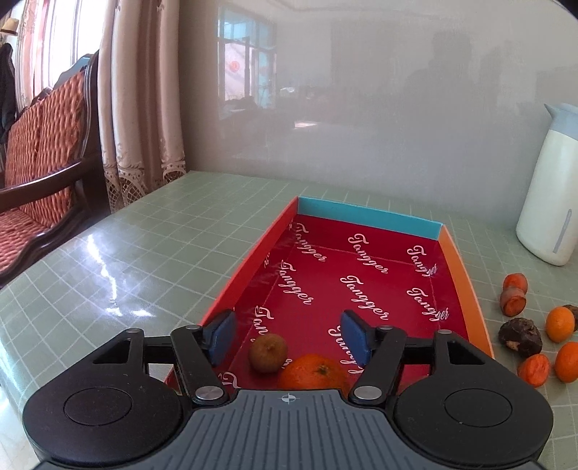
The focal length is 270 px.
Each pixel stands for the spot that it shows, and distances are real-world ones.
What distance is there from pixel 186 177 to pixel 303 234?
0.355m

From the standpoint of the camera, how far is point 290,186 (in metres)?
0.489

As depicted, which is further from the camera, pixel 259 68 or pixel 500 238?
pixel 259 68

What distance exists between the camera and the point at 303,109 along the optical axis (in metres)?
0.474

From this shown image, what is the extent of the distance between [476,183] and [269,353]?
0.477 m

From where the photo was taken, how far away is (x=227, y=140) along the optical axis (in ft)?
1.848

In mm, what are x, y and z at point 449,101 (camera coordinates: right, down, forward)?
(284, -262, 359)

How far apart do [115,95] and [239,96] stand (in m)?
0.283

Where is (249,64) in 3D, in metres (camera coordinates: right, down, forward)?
(-0.081, -0.385, 0.459)

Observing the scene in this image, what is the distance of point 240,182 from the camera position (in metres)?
0.509

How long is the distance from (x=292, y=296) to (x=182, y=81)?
590mm

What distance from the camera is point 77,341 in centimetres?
17.1

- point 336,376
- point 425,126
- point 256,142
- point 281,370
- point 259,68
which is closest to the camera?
point 336,376

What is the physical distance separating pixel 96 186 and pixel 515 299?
0.858 metres

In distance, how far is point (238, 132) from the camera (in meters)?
0.545

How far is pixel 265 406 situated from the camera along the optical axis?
0.184 feet

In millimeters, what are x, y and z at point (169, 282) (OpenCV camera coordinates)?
(-119, 32, 250)

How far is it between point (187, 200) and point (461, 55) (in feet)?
1.809

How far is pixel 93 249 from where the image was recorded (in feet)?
0.952

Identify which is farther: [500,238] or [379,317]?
[500,238]

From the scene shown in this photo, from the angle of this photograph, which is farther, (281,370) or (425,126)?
(425,126)

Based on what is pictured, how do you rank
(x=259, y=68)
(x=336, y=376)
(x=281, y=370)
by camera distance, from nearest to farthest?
(x=336, y=376)
(x=281, y=370)
(x=259, y=68)

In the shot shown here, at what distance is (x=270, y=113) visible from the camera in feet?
1.638
